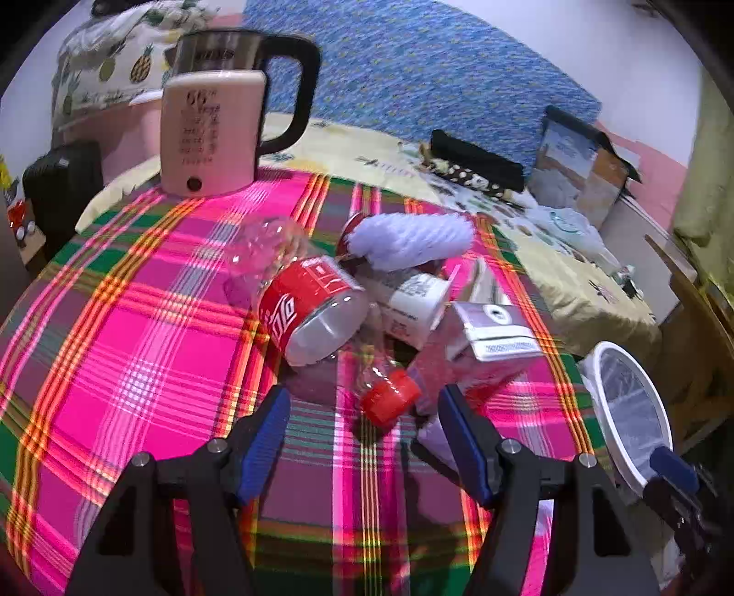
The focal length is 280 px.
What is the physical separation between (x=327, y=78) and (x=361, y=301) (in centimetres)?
136.4

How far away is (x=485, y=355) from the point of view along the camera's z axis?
12.0cm

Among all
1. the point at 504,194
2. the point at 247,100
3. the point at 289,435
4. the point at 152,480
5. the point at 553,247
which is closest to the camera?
the point at 152,480

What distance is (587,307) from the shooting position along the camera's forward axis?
59.7 centimetres

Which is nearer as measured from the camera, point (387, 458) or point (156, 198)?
point (387, 458)

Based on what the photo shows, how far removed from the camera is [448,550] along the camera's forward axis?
4.25 inches

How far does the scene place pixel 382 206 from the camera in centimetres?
37.0

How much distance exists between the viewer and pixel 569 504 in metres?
0.050

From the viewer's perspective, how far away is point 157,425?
116mm

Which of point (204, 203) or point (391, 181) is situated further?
point (391, 181)

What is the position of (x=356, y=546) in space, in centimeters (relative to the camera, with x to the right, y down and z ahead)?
(-0.3, 11.3, 10.4)

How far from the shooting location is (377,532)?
0.366ft

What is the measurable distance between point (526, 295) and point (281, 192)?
1.122 feet

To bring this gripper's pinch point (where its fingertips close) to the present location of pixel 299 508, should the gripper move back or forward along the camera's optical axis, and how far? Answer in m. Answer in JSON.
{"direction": "back", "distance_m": 0.018}

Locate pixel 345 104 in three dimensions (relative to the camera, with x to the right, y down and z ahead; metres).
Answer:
(-0.081, -0.995, 1.055)

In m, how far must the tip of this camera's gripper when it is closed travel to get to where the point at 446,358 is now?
0.046

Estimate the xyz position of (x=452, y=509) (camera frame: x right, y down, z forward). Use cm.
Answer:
(5.1, 11.0, 12.7)

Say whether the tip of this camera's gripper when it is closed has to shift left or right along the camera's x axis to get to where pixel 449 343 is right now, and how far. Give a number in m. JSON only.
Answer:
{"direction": "right", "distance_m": 0.044}

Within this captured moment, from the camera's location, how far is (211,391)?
142 mm

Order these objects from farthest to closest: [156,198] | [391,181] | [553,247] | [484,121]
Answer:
[484,121] → [553,247] → [391,181] → [156,198]

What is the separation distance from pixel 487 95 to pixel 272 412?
5.099 ft

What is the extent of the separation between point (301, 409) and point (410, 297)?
0.092 meters

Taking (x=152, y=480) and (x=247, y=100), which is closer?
(x=152, y=480)

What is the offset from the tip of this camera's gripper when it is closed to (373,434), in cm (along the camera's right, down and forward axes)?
(0.6, 3.3, 2.2)

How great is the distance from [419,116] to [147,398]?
1452 mm

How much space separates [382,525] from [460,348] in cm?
10.0

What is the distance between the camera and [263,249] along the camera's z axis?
15.7cm
